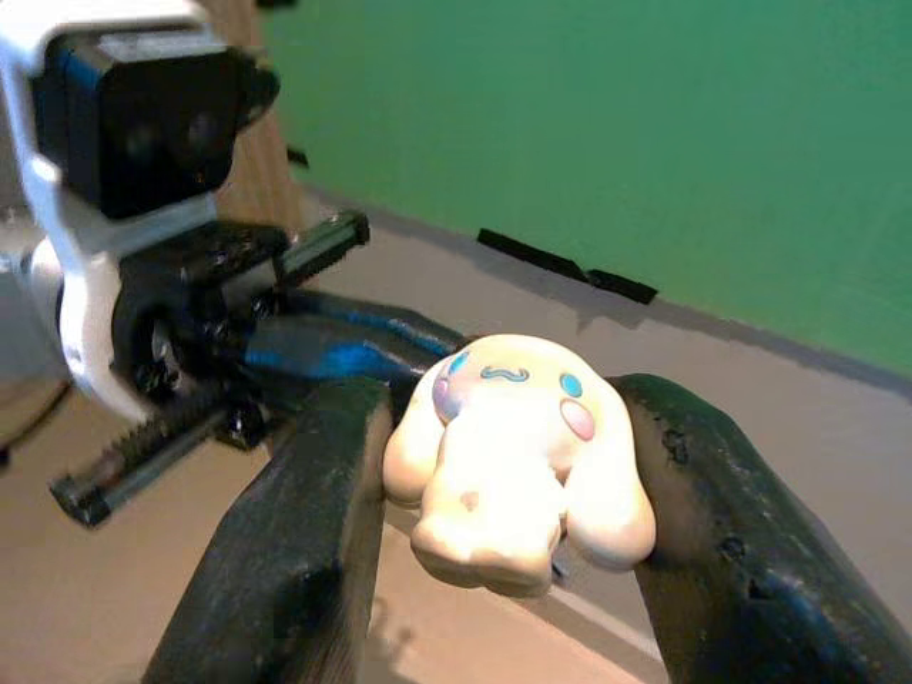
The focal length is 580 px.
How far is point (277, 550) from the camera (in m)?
0.060
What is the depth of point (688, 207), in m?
0.401
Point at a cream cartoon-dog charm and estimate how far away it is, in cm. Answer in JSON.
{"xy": [510, 445], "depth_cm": 8.0}
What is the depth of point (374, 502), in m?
0.082
